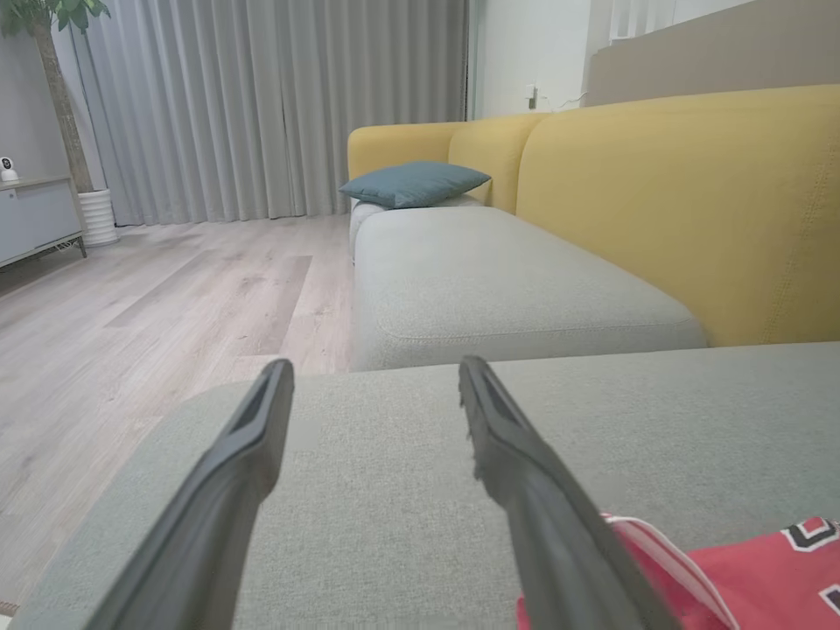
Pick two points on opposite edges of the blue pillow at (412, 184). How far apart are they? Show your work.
Real size ~ 57.6 cm
Endpoints: (349, 195), (484, 173)
Size in pixels = sqrt((484 - 349)**2 + (195 - 173)**2) = 137 px
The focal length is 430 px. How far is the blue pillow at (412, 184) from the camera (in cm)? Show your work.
Distance = focal length * real size / size in pixels = 430 * 57.6 / 137 = 180.8 cm
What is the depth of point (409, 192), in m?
1.640
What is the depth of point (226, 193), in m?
3.600
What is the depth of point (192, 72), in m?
3.226
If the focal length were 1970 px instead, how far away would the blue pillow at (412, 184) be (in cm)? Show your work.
Distance = focal length * real size / size in pixels = 1970 * 57.6 / 137 = 828.3 cm
